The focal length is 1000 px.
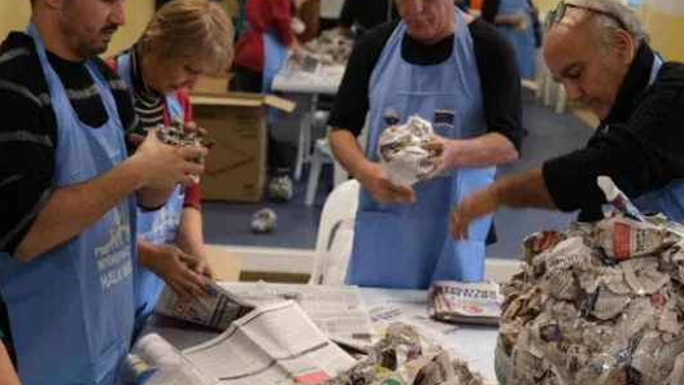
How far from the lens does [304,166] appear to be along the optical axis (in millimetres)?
5144

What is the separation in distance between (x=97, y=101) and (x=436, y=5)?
46.3 inches

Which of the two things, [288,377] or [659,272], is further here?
[288,377]

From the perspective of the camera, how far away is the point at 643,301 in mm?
1486

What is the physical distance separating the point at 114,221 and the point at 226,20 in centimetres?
77

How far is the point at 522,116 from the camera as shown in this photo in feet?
10.1

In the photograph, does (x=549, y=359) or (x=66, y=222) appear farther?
(x=66, y=222)

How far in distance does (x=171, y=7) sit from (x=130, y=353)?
908 mm

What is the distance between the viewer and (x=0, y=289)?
6.67 feet

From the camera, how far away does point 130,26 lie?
432 centimetres

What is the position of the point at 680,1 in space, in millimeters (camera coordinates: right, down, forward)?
(1655, -932, 4824)

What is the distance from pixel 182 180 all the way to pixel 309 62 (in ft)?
8.95

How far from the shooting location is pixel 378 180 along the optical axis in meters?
2.84

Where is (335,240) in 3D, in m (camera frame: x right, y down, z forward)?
(-0.02, 0.17, 3.47)

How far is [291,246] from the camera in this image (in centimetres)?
541

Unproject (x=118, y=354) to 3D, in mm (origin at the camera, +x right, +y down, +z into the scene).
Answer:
(-482, 350, 2181)

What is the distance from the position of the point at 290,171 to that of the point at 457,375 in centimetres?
341

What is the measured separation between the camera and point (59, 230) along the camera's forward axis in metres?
1.93

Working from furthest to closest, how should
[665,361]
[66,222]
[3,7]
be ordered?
[3,7], [66,222], [665,361]

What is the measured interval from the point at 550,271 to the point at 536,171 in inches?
27.3

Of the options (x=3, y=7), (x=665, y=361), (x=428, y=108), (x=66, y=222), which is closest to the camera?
(x=665, y=361)

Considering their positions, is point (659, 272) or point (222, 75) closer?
point (659, 272)

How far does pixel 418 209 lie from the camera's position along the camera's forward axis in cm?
305
